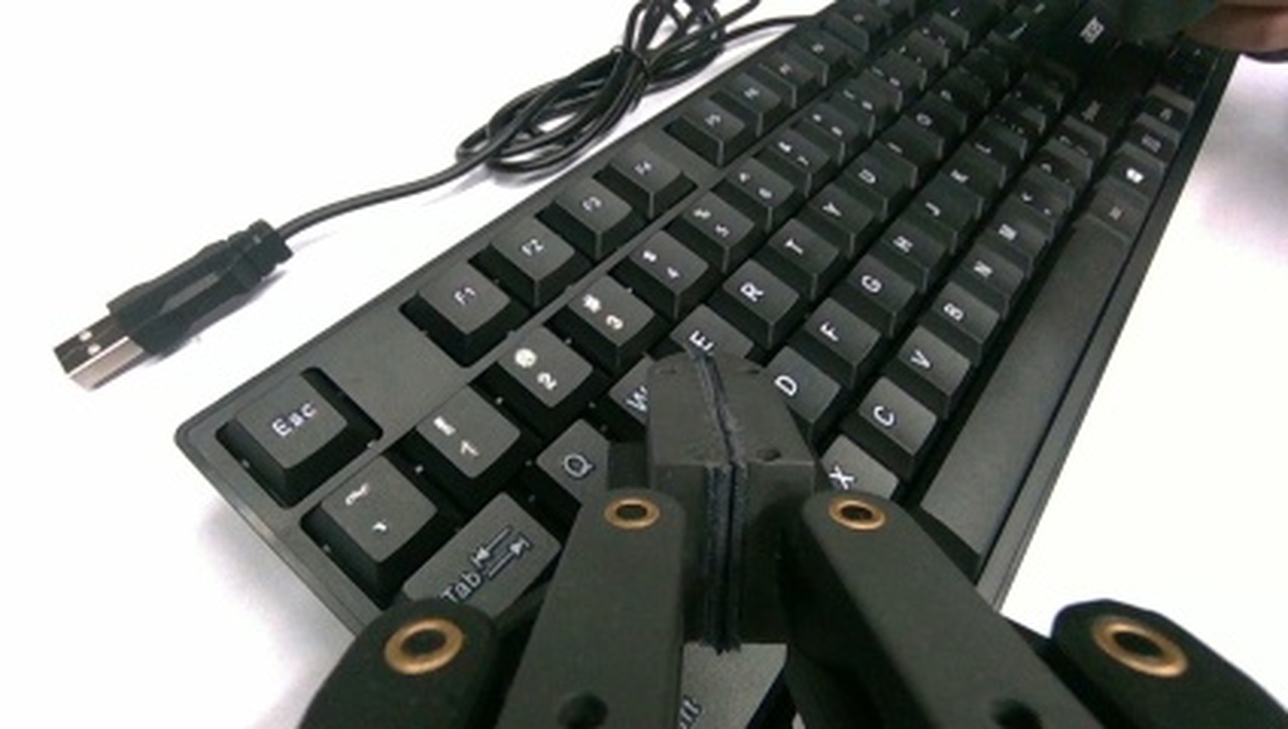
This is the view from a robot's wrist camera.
Query: Considering the gripper fingers open to 30 mm, is the USB plug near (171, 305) too wide to fit between them?
Result: no
Query: Does the USB plug have to shift right or left so it's in the horizontal middle of the photo?
Result: right
Query: Imagine someone sliding the USB plug over to the keyboard near (873, 223). Right or left, in the image?
Result: right
